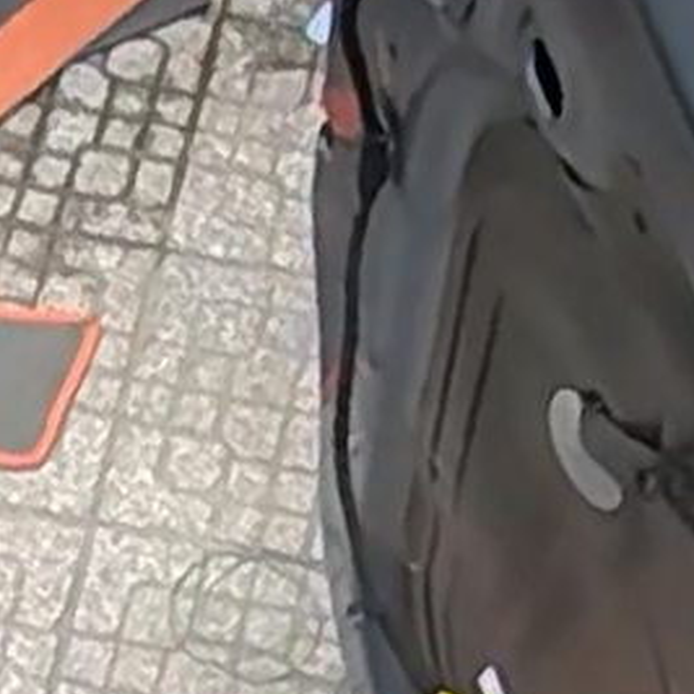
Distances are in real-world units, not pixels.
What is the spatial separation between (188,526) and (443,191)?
35.81 inches

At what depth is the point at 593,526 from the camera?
681mm

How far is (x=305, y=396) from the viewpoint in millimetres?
1652

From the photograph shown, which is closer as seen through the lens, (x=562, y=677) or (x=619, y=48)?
(x=619, y=48)

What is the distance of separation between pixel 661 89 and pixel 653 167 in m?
0.030

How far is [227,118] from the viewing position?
179.9 centimetres

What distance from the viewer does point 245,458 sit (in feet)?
5.243

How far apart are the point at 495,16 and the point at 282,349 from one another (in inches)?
43.23

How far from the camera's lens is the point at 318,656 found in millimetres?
1502

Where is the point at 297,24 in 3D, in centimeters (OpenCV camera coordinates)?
(-5.5, -35.3, 187.9)

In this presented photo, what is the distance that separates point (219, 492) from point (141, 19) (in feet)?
1.963

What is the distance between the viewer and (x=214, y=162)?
1778 millimetres

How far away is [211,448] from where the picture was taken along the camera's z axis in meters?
1.590

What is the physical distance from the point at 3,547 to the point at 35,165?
44.1cm

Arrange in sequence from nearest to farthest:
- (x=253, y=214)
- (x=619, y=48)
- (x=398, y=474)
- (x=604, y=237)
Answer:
(x=619, y=48) < (x=604, y=237) < (x=398, y=474) < (x=253, y=214)

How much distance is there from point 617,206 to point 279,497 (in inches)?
42.28

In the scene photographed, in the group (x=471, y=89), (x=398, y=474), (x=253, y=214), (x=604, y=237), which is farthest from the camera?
(x=253, y=214)

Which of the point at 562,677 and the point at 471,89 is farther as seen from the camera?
the point at 562,677

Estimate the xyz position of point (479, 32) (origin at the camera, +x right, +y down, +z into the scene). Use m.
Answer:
(0.046, -0.111, 0.611)

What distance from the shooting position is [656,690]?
701 millimetres

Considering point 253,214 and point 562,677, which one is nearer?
point 562,677

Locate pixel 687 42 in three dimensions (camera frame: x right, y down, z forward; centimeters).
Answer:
(8.8, -7.9, 45.5)

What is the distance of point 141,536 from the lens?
5.092 ft
